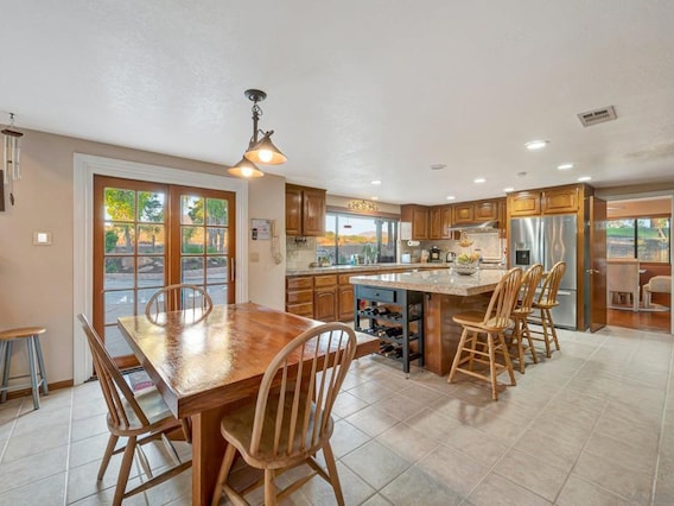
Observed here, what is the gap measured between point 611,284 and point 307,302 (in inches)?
259

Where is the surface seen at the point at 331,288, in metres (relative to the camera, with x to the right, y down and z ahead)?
(-0.09, 0.55, 4.85)

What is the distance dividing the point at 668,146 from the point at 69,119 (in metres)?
5.29

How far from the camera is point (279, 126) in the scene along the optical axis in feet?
8.20

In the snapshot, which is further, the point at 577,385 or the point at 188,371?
the point at 577,385

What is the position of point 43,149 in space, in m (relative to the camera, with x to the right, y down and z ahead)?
(-2.50, -0.88, 2.60)

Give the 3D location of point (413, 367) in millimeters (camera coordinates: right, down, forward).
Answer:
(780, 1171, 3151)

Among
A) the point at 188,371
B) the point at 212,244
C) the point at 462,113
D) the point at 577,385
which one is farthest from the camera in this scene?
the point at 212,244

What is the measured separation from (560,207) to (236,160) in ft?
15.4

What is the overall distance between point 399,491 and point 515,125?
8.71ft

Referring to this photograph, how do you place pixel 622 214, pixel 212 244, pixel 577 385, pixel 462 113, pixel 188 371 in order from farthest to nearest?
pixel 622 214 > pixel 212 244 > pixel 577 385 > pixel 462 113 > pixel 188 371

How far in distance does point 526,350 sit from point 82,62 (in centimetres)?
464

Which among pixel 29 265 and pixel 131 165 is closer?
pixel 29 265

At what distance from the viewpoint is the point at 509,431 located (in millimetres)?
2037

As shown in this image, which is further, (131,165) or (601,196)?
(601,196)

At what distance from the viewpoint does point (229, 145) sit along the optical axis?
2952 mm

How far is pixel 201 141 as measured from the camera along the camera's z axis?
2.85 meters

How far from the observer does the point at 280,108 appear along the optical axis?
2.19m

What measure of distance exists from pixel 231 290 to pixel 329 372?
1553 millimetres

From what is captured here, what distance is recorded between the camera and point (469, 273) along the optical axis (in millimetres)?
3687

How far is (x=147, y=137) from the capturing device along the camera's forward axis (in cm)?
273

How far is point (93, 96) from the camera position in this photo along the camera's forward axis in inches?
79.1

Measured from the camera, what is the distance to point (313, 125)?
8.18 feet
